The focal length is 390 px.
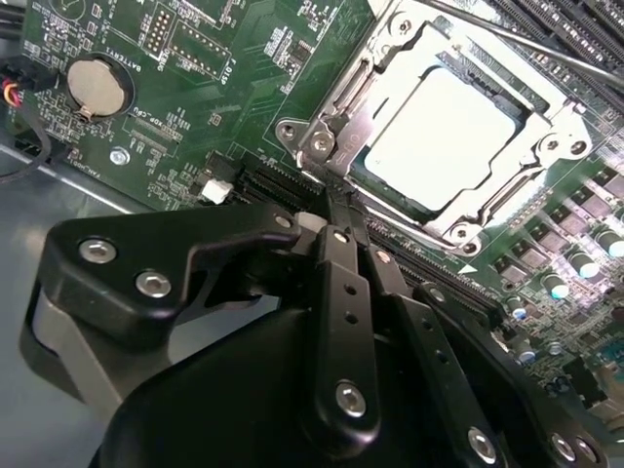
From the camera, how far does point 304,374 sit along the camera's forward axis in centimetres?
6.8

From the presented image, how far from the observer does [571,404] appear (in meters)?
0.207

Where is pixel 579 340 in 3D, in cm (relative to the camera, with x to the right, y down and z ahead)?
(13.9, 5.6, 19.7)

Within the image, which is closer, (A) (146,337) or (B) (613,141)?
(A) (146,337)

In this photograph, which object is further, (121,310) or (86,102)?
(86,102)

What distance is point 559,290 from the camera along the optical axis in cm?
16.9

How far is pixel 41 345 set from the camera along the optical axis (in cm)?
7.4

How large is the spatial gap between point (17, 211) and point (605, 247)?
23.1 centimetres

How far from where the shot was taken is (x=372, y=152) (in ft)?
0.464

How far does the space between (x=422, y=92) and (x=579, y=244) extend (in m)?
0.102

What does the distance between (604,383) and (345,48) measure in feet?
0.680

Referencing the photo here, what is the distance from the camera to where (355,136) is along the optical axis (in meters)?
0.140

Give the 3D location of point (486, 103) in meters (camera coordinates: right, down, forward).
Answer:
(0.059, -0.043, 0.129)

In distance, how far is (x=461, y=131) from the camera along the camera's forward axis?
0.135 meters

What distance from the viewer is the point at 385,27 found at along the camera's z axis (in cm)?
12.1

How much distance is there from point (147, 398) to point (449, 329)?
81 millimetres

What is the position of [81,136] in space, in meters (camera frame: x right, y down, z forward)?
(-0.091, -0.038, 0.152)

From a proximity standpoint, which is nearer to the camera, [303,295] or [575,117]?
[303,295]

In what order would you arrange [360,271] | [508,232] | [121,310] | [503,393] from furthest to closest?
[508,232] → [360,271] → [503,393] → [121,310]

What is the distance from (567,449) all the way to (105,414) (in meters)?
0.087

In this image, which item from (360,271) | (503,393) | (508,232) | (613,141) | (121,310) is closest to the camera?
(121,310)

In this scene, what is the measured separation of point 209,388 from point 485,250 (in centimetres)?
14.5

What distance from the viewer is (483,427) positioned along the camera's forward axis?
6.9 cm
